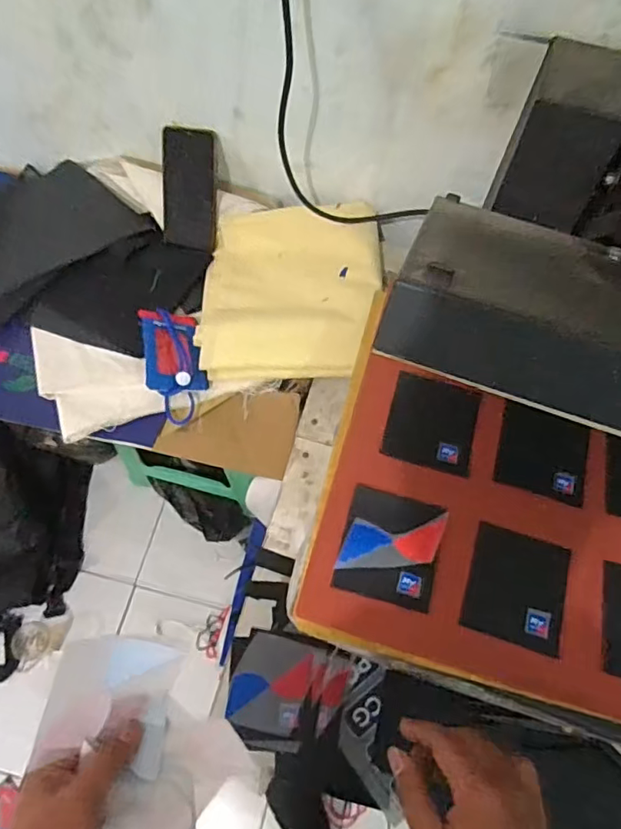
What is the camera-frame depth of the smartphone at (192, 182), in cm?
80.5
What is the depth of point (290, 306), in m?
0.72
